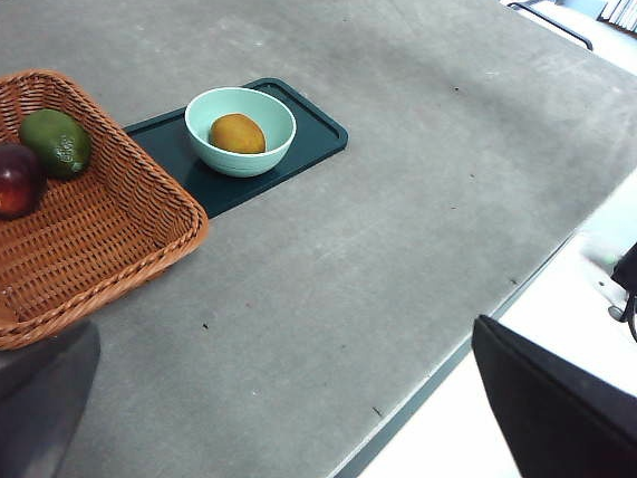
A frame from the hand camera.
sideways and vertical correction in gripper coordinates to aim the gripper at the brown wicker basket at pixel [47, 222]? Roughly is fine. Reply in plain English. To line the gripper up with the brown wicker basket at pixel [47, 222] in its own frame, it should move 22 centimetres left and 10 centimetres down.
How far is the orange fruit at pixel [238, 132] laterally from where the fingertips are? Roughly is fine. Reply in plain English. The horizontal offset in the image from the tool tip to the orange fruit at pixel [238, 132] is 6 centimetres left.
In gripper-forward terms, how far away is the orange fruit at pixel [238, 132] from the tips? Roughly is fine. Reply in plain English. Along where the gripper points, the separation between its tips and the orange fruit at pixel [238, 132] is 44 centimetres.
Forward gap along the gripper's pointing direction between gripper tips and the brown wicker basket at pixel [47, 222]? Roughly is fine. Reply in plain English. Projected onto the approach axis, the distance from the fingertips to the brown wicker basket at pixel [47, 222] comes to 33 centimetres.
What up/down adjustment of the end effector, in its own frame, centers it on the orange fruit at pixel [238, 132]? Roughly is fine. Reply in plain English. The TCP, moving up or down in the end effector's frame to center on the orange fruit at pixel [238, 132], needs to go 4 centimetres down.
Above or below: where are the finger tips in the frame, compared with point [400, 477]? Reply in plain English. In the frame, the finger tips are above point [400, 477].
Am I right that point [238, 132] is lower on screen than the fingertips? No.
